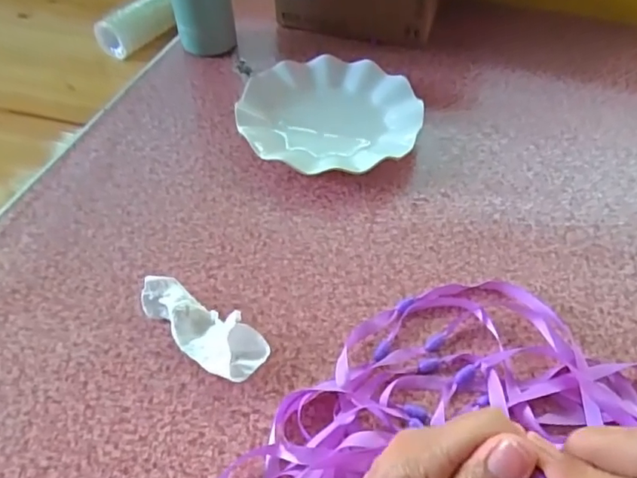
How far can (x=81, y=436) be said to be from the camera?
342 mm

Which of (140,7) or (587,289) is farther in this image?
(140,7)

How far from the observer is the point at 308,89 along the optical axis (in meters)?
0.56

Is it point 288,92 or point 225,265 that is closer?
point 225,265

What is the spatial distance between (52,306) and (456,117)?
0.42 meters

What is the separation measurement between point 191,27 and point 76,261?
1.015 ft

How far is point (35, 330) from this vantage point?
391 mm

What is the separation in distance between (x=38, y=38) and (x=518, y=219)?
0.62 m

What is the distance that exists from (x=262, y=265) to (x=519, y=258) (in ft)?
0.70

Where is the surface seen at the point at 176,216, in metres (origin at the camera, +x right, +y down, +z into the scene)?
(-0.123, -0.019, 0.462)

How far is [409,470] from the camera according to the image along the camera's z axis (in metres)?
0.21

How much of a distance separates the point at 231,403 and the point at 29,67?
0.52 metres

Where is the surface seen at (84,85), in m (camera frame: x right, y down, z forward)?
(-0.278, -0.183, 0.644)

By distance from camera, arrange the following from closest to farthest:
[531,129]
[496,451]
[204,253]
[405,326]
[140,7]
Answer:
1. [496,451]
2. [405,326]
3. [204,253]
4. [531,129]
5. [140,7]

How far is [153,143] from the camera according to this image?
1.715 feet

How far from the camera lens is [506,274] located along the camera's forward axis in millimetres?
418

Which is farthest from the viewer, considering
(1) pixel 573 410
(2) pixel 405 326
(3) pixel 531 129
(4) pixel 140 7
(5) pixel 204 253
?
(4) pixel 140 7

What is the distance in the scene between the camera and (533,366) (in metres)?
0.36

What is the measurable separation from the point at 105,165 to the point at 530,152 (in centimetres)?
41.1

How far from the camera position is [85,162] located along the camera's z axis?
0.50 metres

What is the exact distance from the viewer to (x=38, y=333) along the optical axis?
0.39 meters

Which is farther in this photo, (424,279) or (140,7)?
(140,7)

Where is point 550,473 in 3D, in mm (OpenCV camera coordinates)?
(91, 92, 198)
